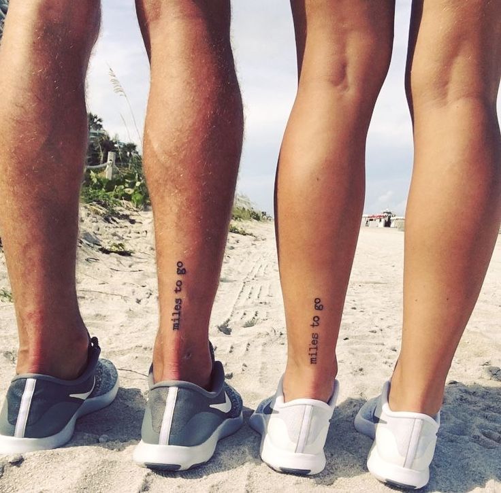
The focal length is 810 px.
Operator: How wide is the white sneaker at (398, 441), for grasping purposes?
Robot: 9.1 centimetres
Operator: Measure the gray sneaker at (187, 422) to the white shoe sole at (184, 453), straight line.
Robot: 3.3 centimetres
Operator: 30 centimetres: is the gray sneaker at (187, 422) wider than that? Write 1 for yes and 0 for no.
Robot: 0
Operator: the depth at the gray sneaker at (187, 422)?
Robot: 89.4 centimetres
